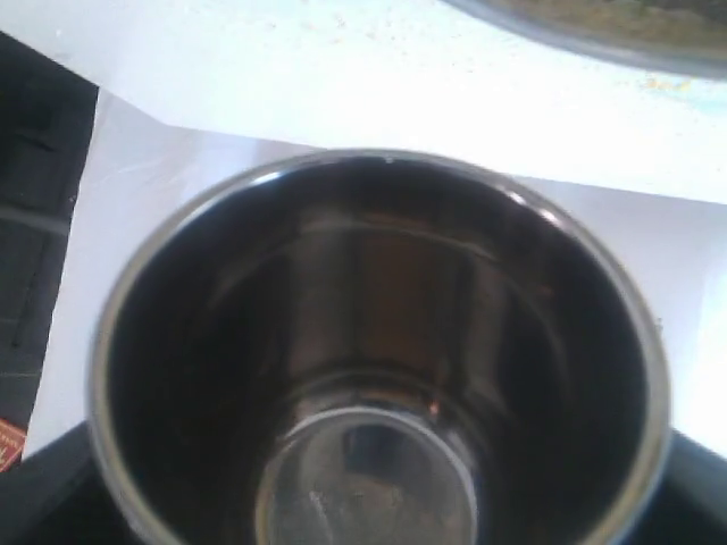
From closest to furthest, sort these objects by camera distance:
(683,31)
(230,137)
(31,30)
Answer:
(683,31) < (31,30) < (230,137)

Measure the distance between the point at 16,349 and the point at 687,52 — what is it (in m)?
1.753

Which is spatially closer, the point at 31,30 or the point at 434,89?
the point at 434,89

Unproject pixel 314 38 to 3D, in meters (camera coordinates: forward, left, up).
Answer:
(0.340, 0.029, 0.127)

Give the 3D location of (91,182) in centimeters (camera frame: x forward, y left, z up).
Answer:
(66.3, 31.8, 7.7)

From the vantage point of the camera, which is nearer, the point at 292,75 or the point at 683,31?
the point at 683,31

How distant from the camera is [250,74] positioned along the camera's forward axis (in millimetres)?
428

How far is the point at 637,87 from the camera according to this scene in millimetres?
298

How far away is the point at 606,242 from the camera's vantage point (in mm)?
505

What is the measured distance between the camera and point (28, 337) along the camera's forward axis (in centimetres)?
156.1

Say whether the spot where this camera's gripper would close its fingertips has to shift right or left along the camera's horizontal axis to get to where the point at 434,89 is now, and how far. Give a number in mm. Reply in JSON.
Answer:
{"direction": "right", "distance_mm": 46}

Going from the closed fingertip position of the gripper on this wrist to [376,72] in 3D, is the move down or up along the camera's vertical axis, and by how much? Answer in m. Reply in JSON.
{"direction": "up", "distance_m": 0.146}

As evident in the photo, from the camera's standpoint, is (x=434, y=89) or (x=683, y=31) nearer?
(x=683, y=31)

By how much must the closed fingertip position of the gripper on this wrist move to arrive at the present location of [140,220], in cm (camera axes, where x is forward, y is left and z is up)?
(52.3, 25.5, 6.2)

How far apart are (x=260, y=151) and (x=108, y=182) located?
0.630 feet

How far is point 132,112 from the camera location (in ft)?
2.166

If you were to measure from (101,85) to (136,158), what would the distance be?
0.311 feet

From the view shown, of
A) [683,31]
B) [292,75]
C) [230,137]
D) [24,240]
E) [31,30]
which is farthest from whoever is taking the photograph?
[24,240]

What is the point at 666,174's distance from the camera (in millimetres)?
403

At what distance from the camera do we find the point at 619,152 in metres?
0.389

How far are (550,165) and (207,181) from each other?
0.369 m

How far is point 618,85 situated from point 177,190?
0.482m

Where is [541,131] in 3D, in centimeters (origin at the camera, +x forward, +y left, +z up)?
(38.9, -12.4, 8.1)

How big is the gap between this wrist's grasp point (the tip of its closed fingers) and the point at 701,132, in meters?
0.301

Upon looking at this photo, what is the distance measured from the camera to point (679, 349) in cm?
46.9

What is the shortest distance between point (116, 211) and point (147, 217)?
0.040 meters

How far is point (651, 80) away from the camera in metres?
0.287
